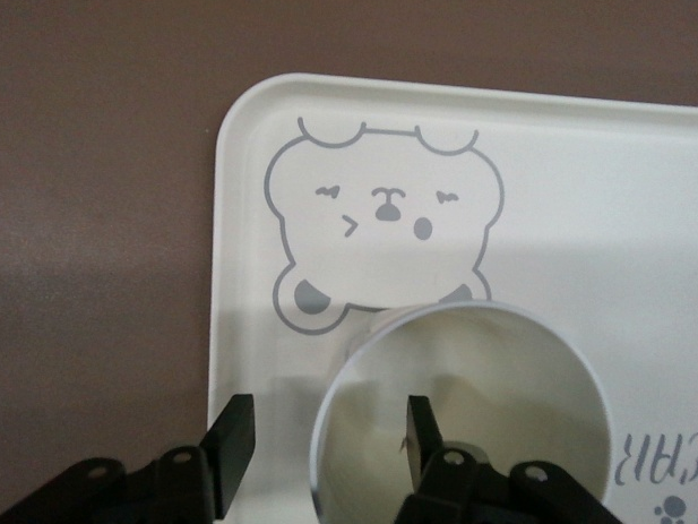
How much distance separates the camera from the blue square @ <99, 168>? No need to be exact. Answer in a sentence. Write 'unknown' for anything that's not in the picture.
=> unknown
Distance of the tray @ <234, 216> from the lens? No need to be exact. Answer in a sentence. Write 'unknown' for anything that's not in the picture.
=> Looking through the camera, the tray @ <234, 216> is about 18 centimeters away.
